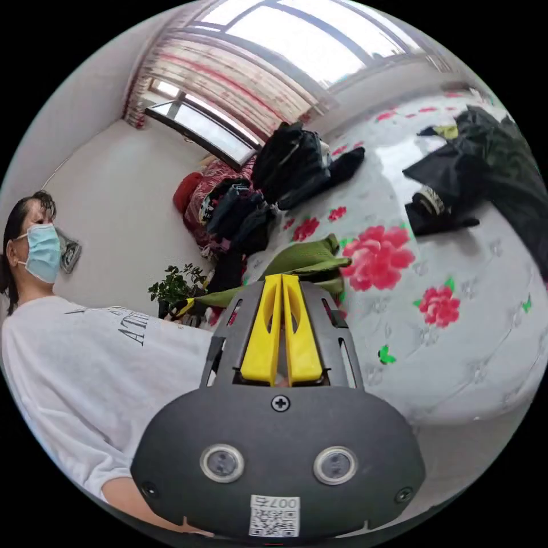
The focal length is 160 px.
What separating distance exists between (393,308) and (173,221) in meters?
2.281

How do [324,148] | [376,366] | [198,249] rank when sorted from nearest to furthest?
[376,366] < [324,148] < [198,249]

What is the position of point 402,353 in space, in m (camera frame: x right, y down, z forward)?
(0.276, 0.156, 0.254)

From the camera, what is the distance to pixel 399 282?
33.4 cm

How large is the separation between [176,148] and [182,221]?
1.393 m

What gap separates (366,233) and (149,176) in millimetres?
2609

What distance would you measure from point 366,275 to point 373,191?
1.375 feet

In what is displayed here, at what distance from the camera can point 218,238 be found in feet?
4.107

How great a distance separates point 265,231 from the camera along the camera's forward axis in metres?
1.135

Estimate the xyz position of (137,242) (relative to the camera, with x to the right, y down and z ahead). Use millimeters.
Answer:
(-1579, -424, 1463)

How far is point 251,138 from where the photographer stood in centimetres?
183.8

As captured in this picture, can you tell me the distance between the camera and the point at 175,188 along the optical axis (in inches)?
70.92

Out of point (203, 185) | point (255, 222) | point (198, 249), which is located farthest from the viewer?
point (198, 249)

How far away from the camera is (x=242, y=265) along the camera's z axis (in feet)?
3.818

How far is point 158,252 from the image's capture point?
162.8 centimetres

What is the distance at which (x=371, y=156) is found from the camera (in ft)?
2.236

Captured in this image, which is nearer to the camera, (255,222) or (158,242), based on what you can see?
(255,222)

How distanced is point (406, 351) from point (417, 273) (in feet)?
0.633

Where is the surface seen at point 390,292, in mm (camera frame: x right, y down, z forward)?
(300, 34, 344)

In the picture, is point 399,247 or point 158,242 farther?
point 158,242

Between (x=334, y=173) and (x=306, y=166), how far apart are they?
0.170 meters

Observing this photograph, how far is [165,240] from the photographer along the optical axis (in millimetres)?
1690
